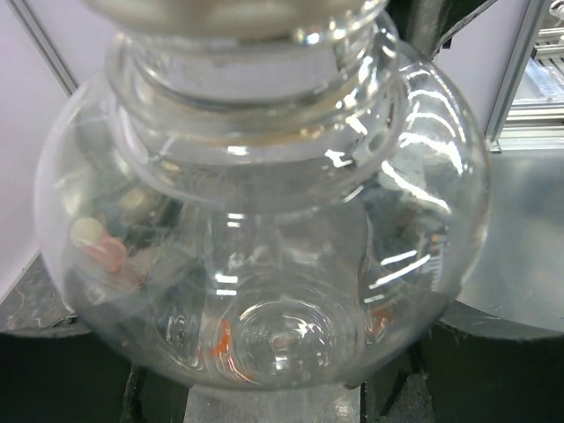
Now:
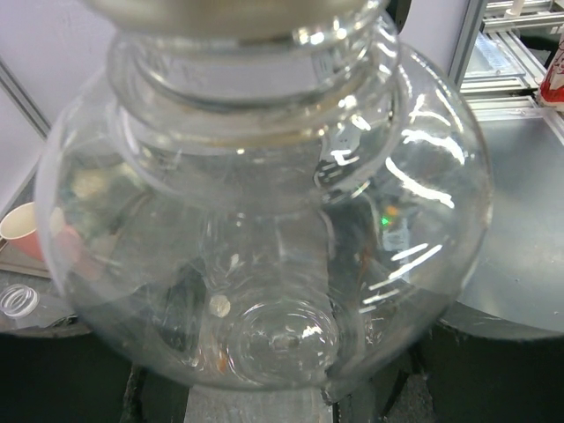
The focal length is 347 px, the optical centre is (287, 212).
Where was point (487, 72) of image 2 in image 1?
[538, 99]
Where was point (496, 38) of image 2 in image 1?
[549, 64]
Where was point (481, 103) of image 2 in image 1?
[529, 131]
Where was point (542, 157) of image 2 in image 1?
out of view
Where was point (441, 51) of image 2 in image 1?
[489, 77]
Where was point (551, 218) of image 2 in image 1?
out of view
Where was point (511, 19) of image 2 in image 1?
out of view
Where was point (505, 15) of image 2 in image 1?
[560, 41]
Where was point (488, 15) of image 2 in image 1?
[541, 41]
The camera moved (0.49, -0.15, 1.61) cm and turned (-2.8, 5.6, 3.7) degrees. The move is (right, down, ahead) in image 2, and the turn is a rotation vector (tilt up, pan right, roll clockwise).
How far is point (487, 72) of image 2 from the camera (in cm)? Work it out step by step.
In image 1: (538, 99)
Lens distortion: small
With the camera's turn undone = (538, 99) rotated by (2.8, -5.6, -3.7) degrees = (486, 73)
Parallax in x = 486 - 487 = -1 px, too small to triangulate
Depth: about 90.3 cm
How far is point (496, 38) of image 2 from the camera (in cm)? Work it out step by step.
In image 1: (549, 64)
Lens distortion: small
With the camera's turn undone = (549, 64) rotated by (2.8, -5.6, -3.7) degrees = (494, 39)
Parallax in x = 494 - 496 = -2 px, too small to triangulate
Depth: about 100.8 cm
